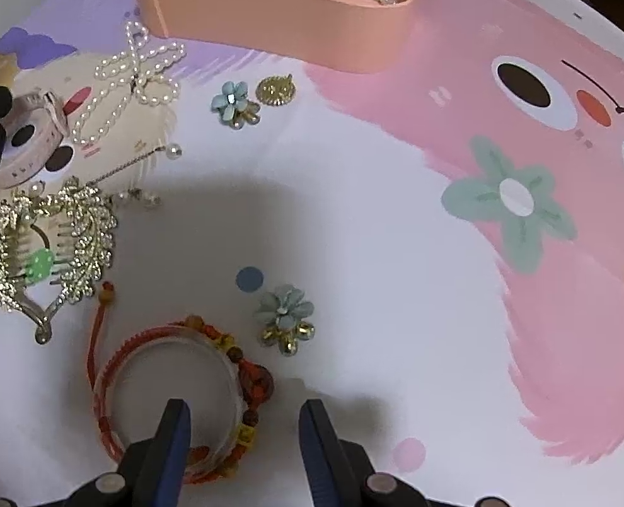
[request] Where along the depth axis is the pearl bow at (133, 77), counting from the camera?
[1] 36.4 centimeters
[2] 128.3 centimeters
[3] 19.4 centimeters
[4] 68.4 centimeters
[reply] 3
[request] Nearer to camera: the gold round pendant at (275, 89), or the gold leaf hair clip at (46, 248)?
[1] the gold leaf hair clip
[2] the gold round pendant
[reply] 1
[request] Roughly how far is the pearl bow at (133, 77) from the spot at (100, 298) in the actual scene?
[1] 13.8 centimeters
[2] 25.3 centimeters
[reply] 1
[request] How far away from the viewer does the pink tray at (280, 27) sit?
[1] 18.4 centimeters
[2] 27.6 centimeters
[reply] 1
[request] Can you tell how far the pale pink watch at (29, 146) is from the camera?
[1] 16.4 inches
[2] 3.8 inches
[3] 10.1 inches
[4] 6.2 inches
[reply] 4
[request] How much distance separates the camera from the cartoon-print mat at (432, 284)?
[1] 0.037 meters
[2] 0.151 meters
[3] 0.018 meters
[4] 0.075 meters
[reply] 2
